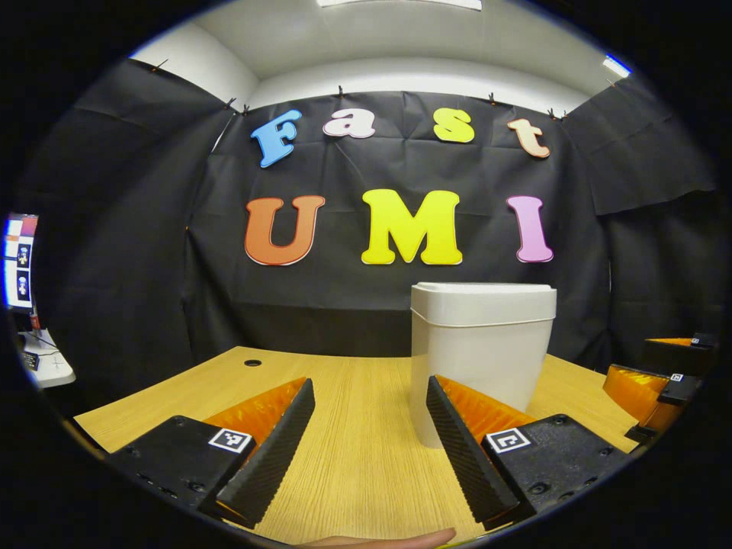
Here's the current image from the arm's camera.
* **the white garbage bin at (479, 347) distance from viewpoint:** 23.9 centimetres
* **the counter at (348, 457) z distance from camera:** 24.0 centimetres
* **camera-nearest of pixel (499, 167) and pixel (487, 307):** pixel (487, 307)
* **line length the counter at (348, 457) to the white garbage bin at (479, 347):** 24.2 centimetres
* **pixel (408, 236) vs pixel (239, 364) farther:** pixel (408, 236)
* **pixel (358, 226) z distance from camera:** 78.1 centimetres
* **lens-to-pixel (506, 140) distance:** 76.5 centimetres
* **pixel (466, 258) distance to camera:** 75.1 centimetres
